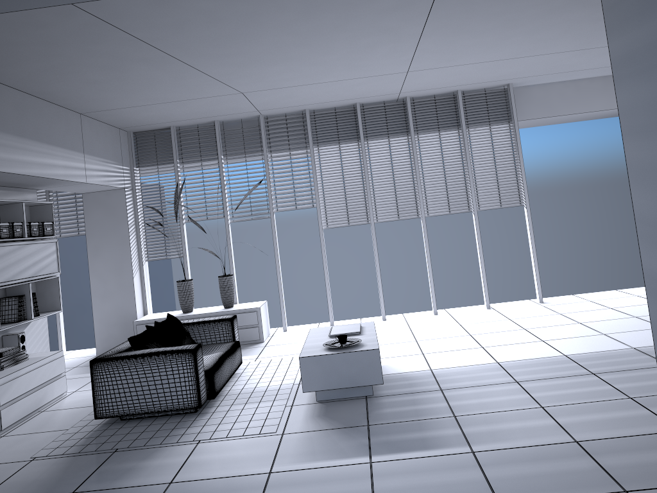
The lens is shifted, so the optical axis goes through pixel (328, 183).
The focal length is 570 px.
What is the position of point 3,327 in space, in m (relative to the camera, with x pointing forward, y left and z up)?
(5.44, 3.13, -1.38)

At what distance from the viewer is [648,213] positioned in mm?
1591

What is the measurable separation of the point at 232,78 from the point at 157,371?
300cm

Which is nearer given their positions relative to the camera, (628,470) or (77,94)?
(628,470)

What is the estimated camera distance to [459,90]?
792 cm

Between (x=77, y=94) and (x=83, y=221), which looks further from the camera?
(x=83, y=221)

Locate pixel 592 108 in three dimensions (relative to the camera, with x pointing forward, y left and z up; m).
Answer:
(8.15, -3.81, 1.09)

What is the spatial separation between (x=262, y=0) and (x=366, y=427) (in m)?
3.08

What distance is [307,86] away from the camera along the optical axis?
673 centimetres

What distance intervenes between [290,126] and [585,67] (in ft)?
13.5

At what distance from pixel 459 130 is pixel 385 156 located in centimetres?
111

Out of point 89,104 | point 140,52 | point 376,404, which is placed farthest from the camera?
point 89,104

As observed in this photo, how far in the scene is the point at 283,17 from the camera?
439cm

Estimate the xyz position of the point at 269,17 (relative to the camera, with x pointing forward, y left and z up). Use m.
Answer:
(4.35, 0.46, 1.28)

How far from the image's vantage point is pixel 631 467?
2922 mm

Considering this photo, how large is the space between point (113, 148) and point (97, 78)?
7.54 feet

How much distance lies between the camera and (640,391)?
3.97m

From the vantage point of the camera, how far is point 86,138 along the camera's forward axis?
682cm

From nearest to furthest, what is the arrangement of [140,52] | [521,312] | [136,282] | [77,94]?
[140,52] → [77,94] → [521,312] → [136,282]

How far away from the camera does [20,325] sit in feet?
19.9

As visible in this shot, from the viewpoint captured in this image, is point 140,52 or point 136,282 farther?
point 136,282

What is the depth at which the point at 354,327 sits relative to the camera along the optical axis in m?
5.40

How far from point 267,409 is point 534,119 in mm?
5793
